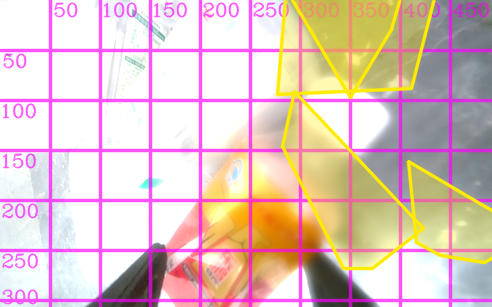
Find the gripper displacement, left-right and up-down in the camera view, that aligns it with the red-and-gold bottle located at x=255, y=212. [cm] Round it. right by 1; up by 4
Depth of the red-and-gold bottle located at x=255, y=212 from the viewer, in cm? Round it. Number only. 7
